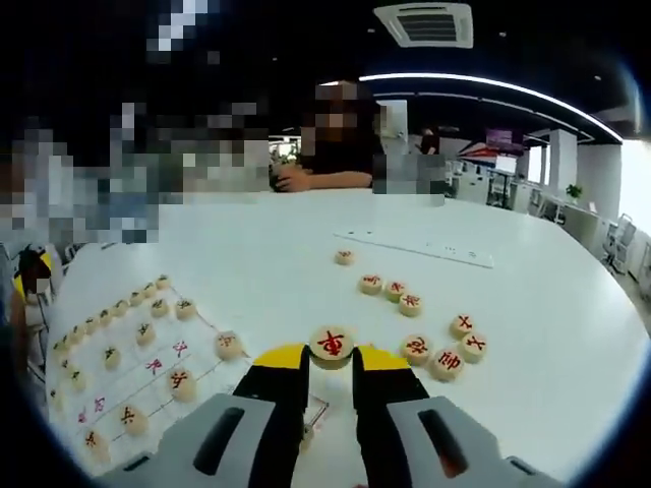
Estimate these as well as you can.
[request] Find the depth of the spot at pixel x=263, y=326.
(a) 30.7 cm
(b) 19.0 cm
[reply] (b)
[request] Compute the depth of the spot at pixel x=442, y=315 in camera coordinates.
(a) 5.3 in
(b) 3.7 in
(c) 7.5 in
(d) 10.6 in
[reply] (c)
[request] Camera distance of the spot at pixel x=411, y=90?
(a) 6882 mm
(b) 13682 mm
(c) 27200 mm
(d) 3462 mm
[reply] (d)
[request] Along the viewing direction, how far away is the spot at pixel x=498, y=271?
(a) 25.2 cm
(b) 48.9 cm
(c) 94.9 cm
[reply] (a)
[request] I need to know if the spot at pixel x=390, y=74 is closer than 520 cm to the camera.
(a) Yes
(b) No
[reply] (a)
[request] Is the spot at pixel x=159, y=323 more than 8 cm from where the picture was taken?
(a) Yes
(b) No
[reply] (a)
